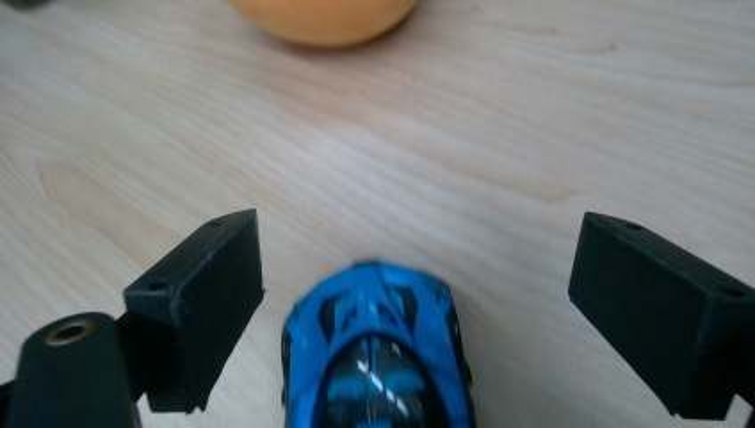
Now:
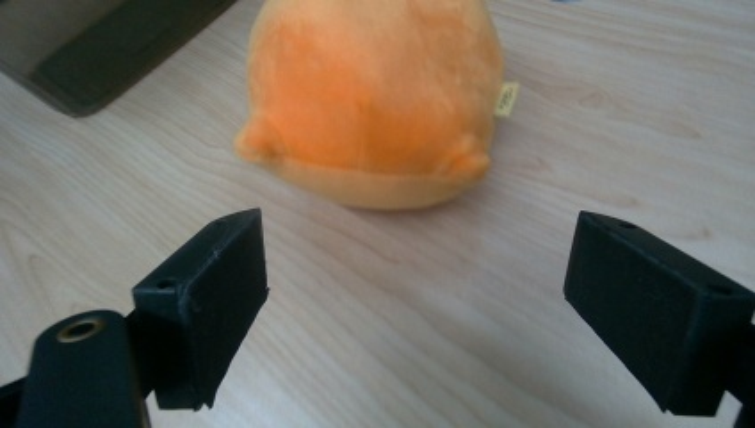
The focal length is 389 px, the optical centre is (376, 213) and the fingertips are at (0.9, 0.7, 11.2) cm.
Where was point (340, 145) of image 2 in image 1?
out of view
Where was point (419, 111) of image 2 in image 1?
out of view
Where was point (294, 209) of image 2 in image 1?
[252, 64]
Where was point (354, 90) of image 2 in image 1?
out of view
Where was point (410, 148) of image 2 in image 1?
out of view
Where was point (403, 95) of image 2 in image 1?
out of view
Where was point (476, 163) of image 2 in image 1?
out of view
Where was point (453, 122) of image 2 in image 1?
out of view
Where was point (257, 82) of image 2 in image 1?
out of view
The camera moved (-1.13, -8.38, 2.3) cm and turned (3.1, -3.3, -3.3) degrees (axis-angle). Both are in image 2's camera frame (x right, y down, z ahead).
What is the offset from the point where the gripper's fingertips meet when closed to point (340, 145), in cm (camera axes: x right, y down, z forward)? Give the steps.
Same point in image 1: out of view, so can't triangulate
Estimated depth ≈ 15.8 cm
Right of the camera = (x - centre x) * depth / focal length = (340 - 376) * 15.8 / 389 = -1.5 cm
Down from the camera = (y - centre y) * depth / focal length = (145 - 213) * 15.8 / 389 = -2.8 cm
Offset = (right, down, depth) - fingertips = (-1.5, -2.8, 15.8) - (0.9, 0.7, 11.2) = (-2.4, -3.5, 4.6) cm
Between the fingers? no
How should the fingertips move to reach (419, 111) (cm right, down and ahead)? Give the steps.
Same point in image 1: out of view, so can't triangulate
Estimated depth ≈ 15.6 cm
Right of the camera = (x - centre x) * depth / focal length = (419 - 376) * 15.6 / 389 = 1.7 cm
Down from the camera = (y - centre y) * depth / focal length = (111 - 213) * 15.6 / 389 = -4.1 cm
Offset = (right, down, depth) - fingertips = (1.7, -4.1, 15.6) - (0.9, 0.7, 11.2) = (0.8, -4.8, 4.4) cm
Between the fingers? no
